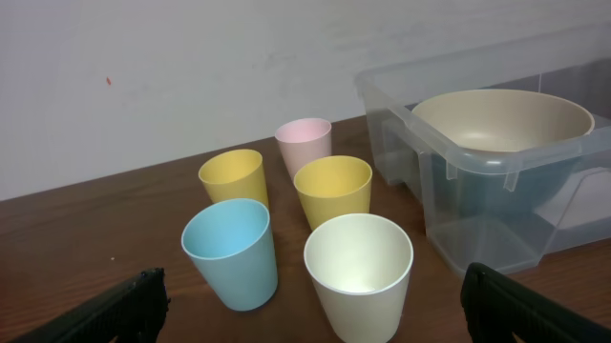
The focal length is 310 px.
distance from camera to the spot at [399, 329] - 253mm
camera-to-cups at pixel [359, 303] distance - 198mm
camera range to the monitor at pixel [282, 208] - not in view
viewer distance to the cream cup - 279mm
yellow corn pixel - not in this picture
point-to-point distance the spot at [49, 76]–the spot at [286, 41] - 397mm
